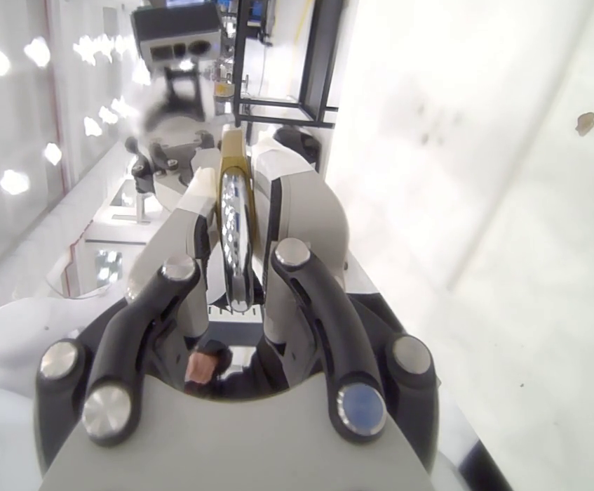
**Order the point at (545, 56) and the point at (424, 308) by distance to the camera: which is closest?**
Closer: the point at (545, 56)

**For this image, determine the depth of the point at (510, 371). In centimeters, please. Roughly is fine.**
28 cm or so.

**Could you work out the distance between the point at (153, 53) and the point at (424, 308), in centimeters? Roughly is fine.**
Estimated: 34 cm.

**If you measured from the camera, how much farther would the point at (56, 29) be than the point at (153, 53), in centimeters? Roughly is fine.**
359 cm farther.

